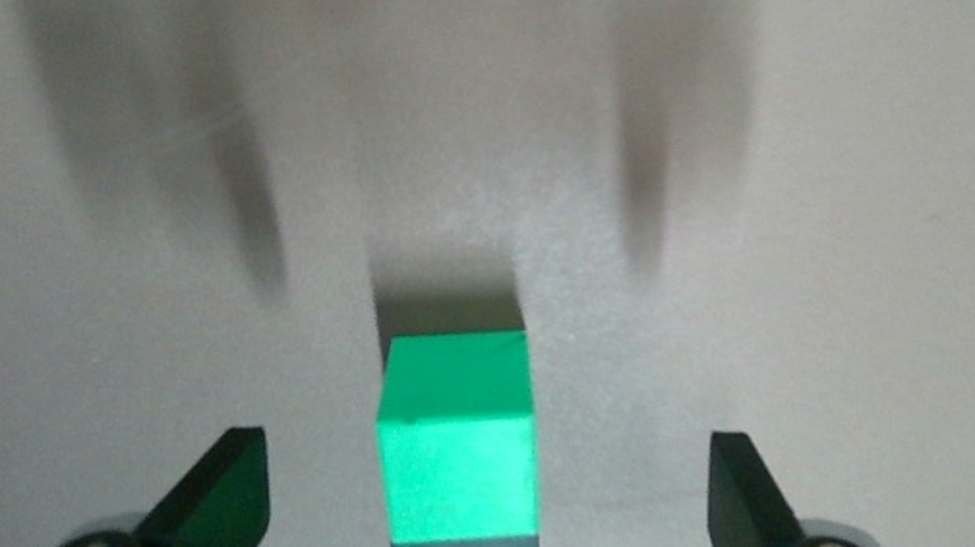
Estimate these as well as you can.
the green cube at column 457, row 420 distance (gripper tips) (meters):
0.020
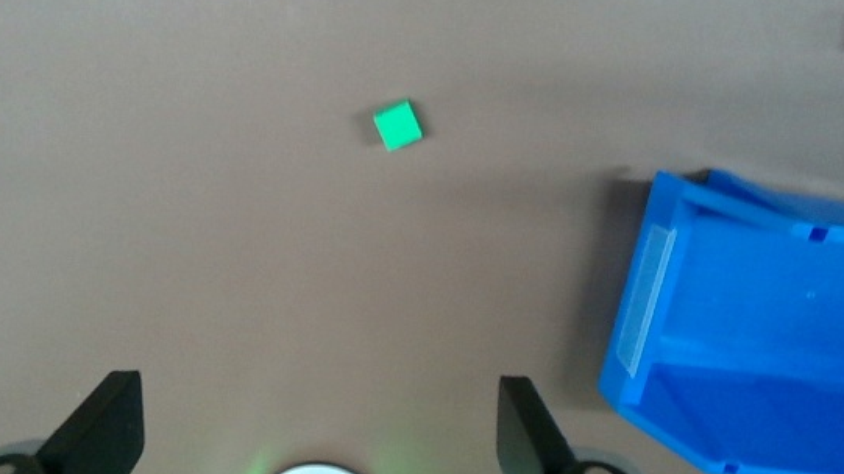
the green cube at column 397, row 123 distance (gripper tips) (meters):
0.411
